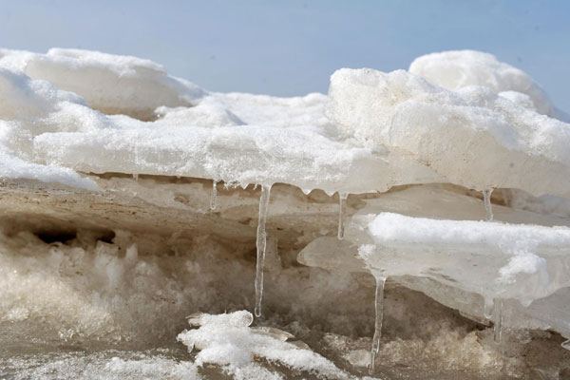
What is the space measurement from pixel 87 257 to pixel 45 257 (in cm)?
24

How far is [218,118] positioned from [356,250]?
1715 mm

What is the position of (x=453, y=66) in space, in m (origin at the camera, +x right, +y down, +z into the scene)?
(1.51, -1.11, 4.42)

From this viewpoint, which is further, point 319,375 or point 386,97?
point 386,97

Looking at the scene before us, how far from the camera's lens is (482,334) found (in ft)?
8.41

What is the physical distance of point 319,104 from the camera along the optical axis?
476 cm

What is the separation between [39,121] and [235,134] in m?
1.19

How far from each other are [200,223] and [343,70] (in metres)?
1.22

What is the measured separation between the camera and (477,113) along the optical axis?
247 centimetres

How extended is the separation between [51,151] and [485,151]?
2.22 meters

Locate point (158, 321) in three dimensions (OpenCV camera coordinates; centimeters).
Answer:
(-65, 68, 254)

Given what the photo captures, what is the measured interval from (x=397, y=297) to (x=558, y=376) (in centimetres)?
86

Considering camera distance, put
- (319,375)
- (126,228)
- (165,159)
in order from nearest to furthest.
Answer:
(319,375)
(165,159)
(126,228)

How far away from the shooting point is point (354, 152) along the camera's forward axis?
8.11ft

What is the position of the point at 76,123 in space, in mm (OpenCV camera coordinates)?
(-1217, -391, 2881)

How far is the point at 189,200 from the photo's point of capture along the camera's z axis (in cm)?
278

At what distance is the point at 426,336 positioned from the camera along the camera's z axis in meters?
2.61

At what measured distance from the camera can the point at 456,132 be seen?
7.95 feet

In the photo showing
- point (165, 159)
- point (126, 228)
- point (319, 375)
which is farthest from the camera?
point (126, 228)

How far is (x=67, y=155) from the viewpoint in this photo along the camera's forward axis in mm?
2545

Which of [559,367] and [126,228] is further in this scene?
[126,228]

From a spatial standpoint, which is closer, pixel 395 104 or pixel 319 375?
pixel 319 375

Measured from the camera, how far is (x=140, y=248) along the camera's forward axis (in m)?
2.97
